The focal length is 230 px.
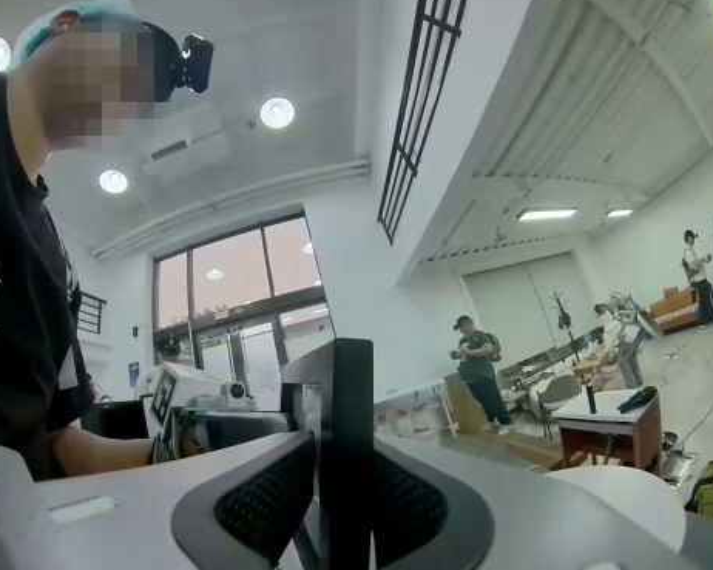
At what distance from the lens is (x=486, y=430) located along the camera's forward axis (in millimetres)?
2720

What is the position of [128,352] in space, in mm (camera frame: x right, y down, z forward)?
(-4245, 1142, 3101)

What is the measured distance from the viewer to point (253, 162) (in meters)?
4.039

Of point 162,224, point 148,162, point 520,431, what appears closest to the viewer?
point 520,431

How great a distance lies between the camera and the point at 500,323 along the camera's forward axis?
3.896 meters

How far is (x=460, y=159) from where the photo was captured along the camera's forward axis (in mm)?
1637

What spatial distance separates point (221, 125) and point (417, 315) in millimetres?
4450

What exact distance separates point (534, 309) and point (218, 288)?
6082mm

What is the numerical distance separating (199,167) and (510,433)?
6372mm

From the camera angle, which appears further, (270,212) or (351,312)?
(270,212)

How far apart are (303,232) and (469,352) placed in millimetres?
3533

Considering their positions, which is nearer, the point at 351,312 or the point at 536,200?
the point at 536,200

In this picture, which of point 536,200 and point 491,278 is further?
point 491,278

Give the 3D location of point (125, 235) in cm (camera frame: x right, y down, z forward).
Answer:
(-461.7, -117.8, 349.9)

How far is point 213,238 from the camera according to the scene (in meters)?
4.305

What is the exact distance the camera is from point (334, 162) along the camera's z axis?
4.260m

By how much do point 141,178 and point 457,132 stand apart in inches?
195.67

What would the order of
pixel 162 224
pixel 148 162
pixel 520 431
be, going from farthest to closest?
pixel 162 224, pixel 148 162, pixel 520 431

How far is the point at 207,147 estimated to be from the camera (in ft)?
10.900

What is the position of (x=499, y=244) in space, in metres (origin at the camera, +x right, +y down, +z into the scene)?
(2.687, -0.804, 4.131)

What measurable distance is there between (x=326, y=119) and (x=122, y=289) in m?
5.181

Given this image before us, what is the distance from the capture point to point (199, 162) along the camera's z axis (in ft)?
11.517

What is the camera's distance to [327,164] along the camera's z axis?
13.880 ft
